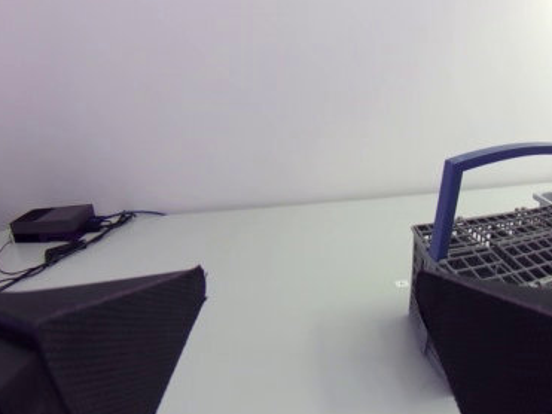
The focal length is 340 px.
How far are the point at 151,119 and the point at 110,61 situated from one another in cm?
18.7

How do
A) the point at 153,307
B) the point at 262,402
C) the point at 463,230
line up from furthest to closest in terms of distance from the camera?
the point at 463,230, the point at 262,402, the point at 153,307

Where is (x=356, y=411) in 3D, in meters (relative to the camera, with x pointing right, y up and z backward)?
(0.068, -0.187, -0.260)

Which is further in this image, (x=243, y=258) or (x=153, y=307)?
(x=243, y=258)

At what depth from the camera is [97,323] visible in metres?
0.058

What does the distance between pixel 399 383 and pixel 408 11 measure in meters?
0.748

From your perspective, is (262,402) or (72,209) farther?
(72,209)

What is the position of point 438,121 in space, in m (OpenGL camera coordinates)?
(0.392, 0.207, -0.734)

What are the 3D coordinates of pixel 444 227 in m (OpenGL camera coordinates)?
(0.136, -0.018, -0.250)

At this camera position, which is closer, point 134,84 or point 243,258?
point 243,258

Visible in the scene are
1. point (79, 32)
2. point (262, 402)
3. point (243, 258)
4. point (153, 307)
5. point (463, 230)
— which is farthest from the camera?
point (79, 32)

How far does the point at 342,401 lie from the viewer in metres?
0.274

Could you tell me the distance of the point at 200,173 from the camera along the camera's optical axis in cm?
79.9

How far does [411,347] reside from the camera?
1.063 feet

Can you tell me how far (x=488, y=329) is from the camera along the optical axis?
0.060m

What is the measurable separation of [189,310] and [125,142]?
30.97 inches

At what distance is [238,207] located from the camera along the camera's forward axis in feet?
2.713

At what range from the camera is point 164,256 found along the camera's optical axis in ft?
1.993

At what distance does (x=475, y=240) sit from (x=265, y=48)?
60.2cm

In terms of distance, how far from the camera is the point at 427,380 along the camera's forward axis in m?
0.275

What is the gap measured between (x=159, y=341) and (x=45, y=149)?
3.156 ft

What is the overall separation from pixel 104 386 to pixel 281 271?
470 mm

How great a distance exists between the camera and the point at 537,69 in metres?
0.660
